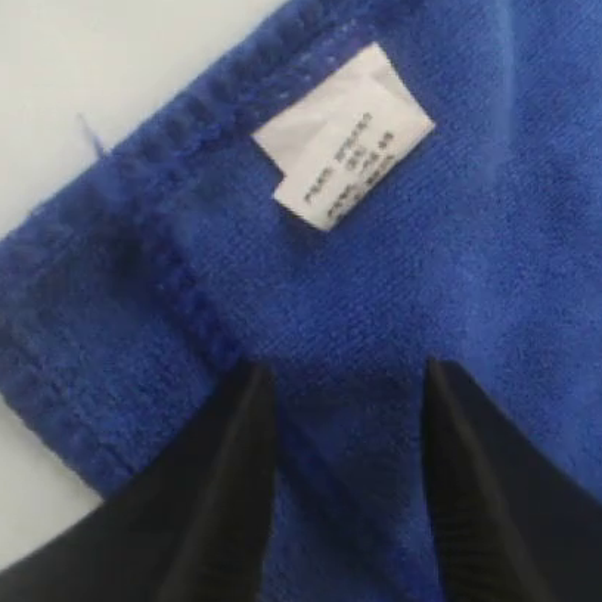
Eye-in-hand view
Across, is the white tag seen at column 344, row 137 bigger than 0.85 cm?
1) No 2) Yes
2
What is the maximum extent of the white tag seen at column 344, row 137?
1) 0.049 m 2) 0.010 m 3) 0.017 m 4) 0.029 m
4
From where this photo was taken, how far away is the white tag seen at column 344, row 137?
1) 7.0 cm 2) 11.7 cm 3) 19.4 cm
2
